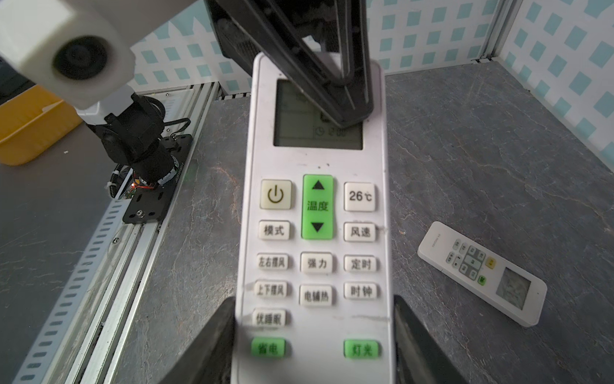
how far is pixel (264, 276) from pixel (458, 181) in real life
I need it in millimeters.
Best guess: 403 millimeters.
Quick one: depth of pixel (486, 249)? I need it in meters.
It's roughly 0.311 meters from the lens.
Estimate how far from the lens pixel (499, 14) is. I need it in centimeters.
The camera is 54.6 centimeters from pixel (499, 14).
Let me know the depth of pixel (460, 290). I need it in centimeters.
Close to 30.7 centimeters.
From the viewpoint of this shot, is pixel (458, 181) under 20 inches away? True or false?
true
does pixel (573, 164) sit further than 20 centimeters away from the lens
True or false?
true
